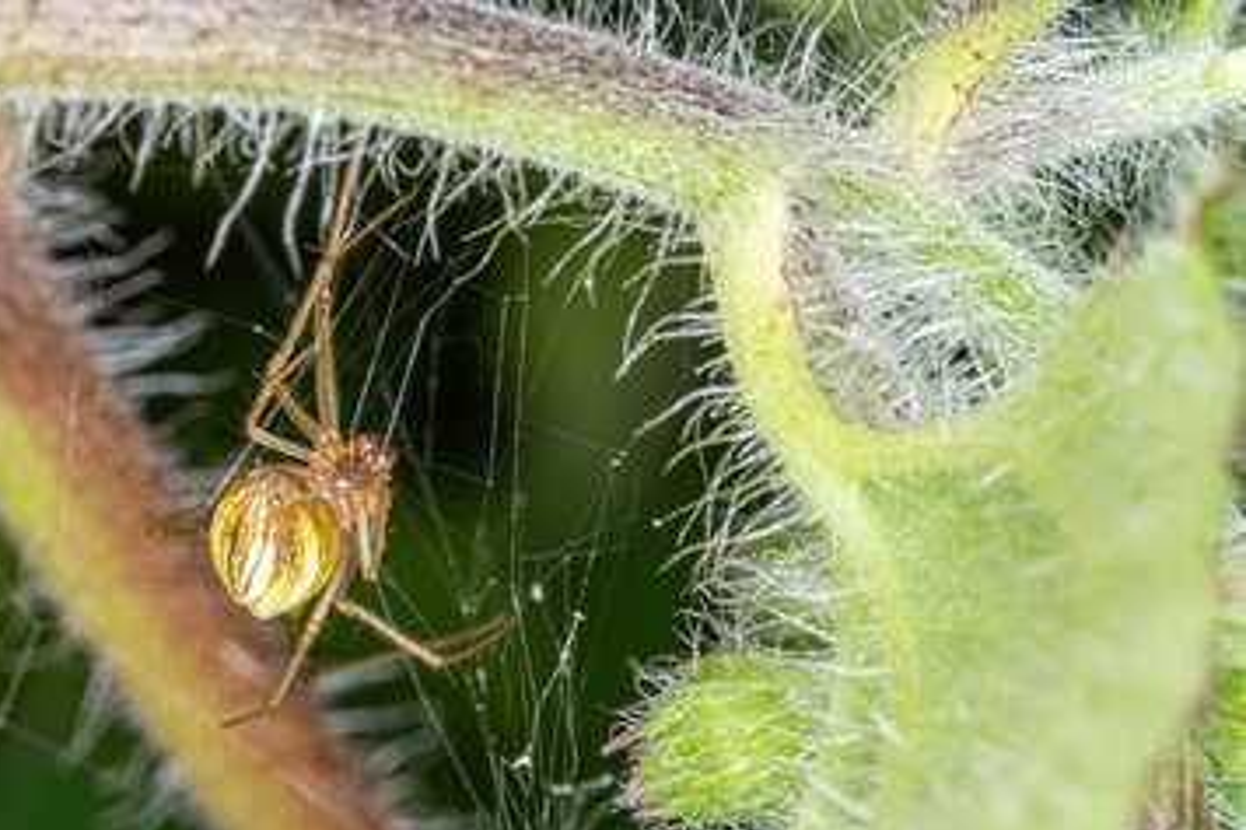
End to end, the spider spans about 12 millimeters.
The spider is roughly 7 millimeters across.
